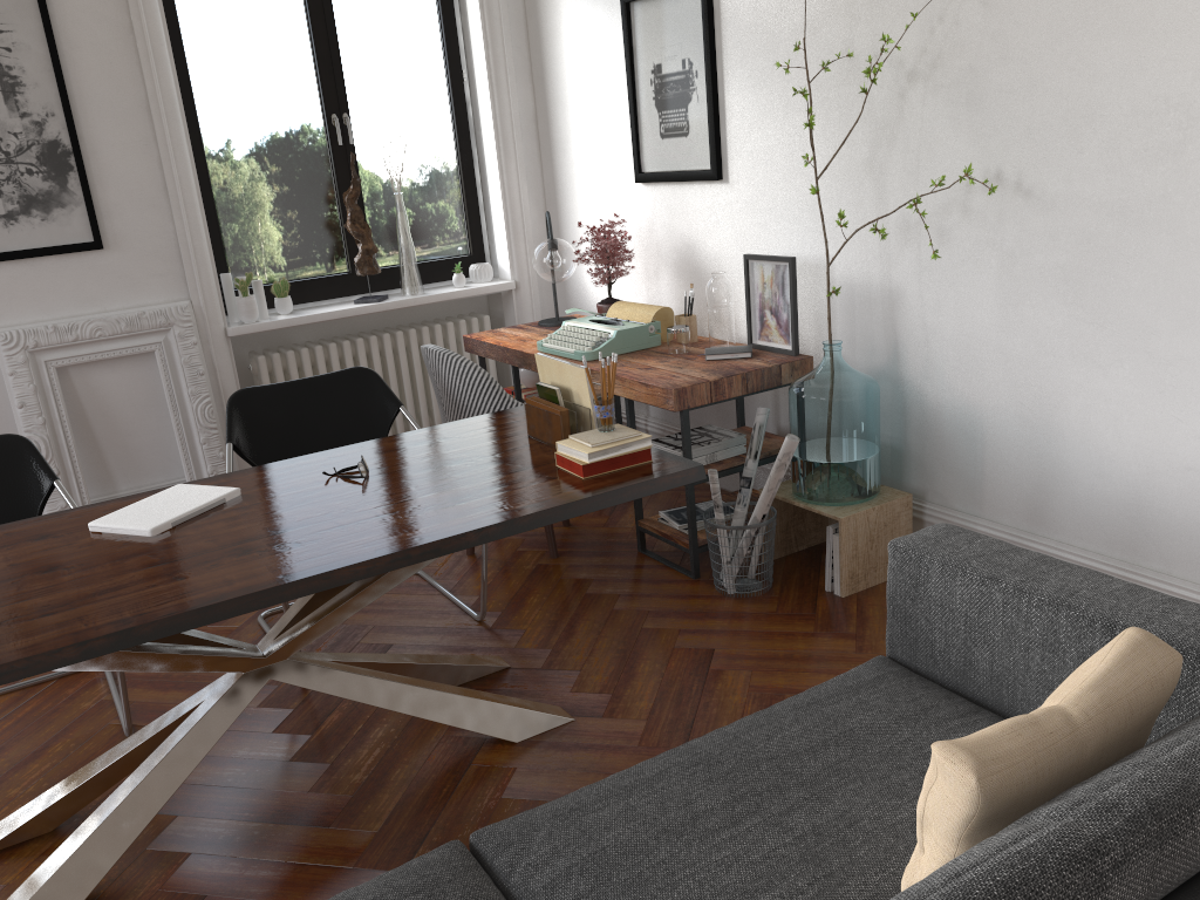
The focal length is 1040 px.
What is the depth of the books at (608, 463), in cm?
282.6
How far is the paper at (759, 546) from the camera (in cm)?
378.4
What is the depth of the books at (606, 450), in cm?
282.3
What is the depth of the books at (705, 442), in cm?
396.8
